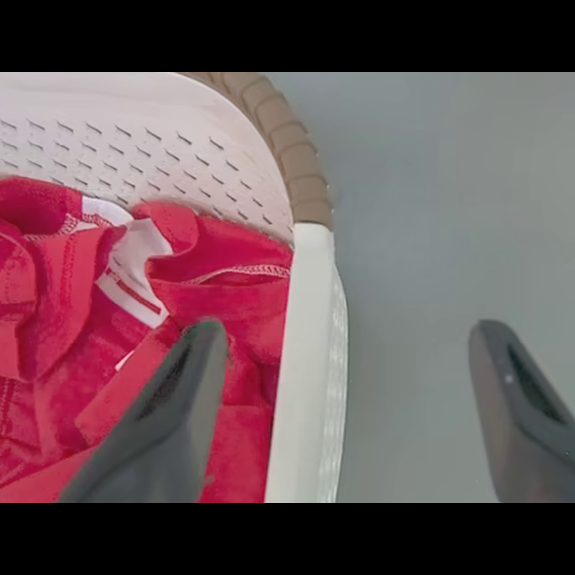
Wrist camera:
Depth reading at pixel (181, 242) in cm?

23.3

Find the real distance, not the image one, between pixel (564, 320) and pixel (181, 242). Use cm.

14.5

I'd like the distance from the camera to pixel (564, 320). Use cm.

21.2

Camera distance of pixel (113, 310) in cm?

24.7

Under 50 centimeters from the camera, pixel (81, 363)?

yes

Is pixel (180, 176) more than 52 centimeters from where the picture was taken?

no

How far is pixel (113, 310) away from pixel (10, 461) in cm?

7.2

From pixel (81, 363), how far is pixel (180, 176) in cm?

8.7

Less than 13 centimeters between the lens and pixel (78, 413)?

no

